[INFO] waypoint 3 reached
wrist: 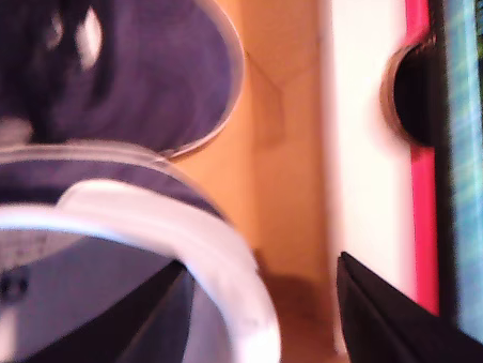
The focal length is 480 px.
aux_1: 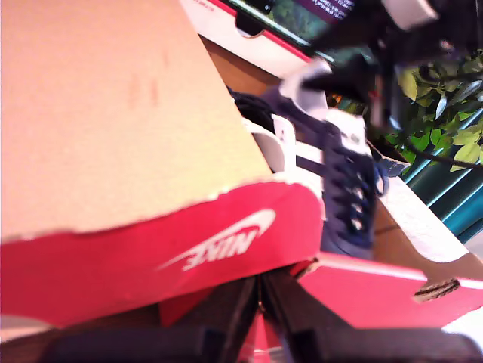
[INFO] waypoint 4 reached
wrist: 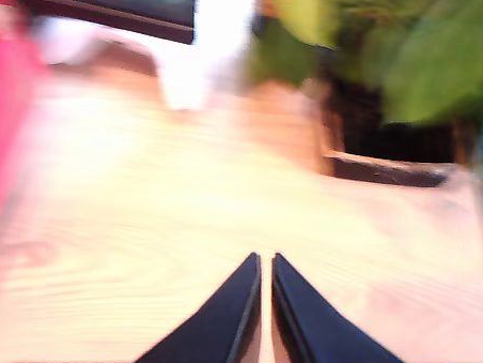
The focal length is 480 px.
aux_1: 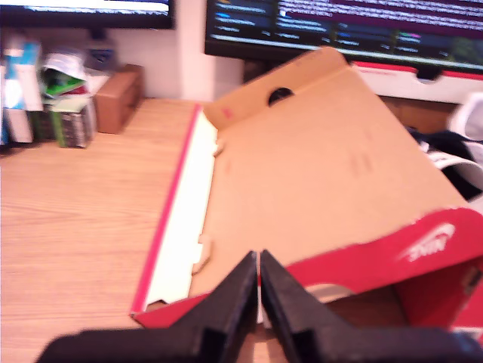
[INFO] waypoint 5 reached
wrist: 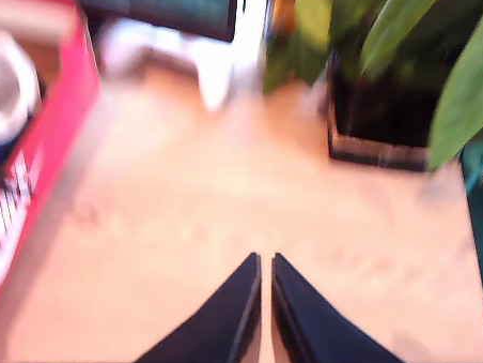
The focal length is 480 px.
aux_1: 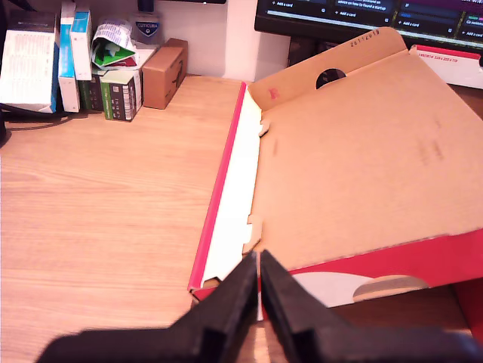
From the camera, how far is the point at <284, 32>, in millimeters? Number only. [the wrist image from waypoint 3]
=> 224
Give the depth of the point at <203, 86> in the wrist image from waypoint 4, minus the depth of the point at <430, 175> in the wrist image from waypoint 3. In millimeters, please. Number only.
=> 278
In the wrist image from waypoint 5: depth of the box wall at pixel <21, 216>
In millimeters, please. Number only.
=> 424
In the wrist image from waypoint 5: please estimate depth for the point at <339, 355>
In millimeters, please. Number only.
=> 82
